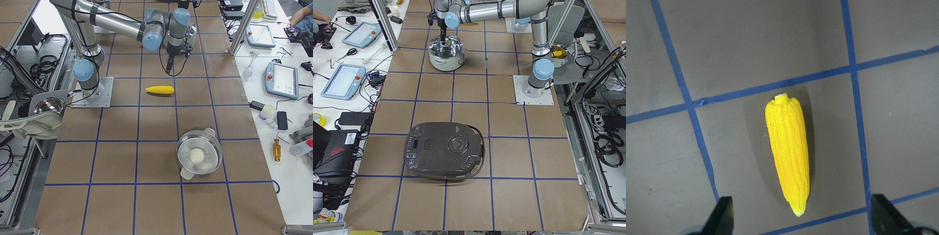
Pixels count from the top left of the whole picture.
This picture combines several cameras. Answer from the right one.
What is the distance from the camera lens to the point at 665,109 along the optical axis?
0.309m

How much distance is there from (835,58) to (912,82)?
0.419 ft

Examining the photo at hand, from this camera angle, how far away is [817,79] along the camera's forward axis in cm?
32.3

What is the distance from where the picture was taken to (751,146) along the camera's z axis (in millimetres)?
337

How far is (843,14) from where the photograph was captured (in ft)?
0.997

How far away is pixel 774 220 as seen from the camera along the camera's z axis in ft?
1.227

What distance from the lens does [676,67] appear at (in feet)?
0.976

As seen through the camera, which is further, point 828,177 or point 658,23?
point 828,177

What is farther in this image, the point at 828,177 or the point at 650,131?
the point at 828,177

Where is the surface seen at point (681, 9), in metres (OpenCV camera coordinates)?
(-0.126, -0.135, 0.281)

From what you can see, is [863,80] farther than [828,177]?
No

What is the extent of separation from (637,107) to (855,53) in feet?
1.014

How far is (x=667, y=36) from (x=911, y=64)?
1.112 ft

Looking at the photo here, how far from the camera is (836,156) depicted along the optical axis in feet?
1.172

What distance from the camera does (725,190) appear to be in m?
0.350

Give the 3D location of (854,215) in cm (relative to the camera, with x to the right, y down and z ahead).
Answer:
(12.2, 16.7, 39.0)

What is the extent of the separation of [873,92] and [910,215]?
0.240m
